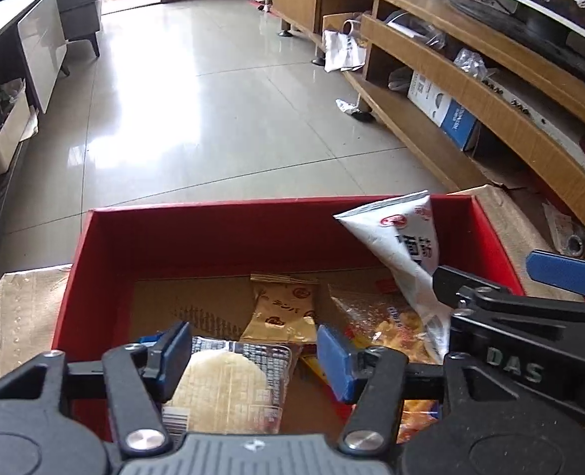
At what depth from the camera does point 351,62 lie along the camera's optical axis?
0.92 m

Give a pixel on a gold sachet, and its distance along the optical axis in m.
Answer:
(283, 313), 0.237 m

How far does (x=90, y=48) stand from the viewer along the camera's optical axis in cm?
136.0

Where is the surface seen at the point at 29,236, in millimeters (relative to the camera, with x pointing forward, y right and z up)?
(615, -526, 4)

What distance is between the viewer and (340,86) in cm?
113.1

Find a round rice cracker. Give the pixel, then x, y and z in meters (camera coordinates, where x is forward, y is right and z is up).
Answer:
[223,388], at (0.167, -0.032, -0.073)

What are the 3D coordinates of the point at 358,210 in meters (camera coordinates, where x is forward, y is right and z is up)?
(0.234, 0.042, 0.017)

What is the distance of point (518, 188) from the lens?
639 mm

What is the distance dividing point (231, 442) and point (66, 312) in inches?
6.25

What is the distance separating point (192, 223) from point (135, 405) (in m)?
0.17

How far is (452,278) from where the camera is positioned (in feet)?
0.52

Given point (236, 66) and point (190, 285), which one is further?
point (236, 66)

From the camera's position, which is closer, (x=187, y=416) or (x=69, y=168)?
(x=187, y=416)

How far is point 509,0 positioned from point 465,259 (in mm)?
848

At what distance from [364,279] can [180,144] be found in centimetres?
70.8

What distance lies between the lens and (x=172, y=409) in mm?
157

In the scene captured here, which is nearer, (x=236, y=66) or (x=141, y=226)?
(x=141, y=226)

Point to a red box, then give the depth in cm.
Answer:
(200, 240), 24.5 cm

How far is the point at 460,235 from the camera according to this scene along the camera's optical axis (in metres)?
0.27

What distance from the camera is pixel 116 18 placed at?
1.75 m
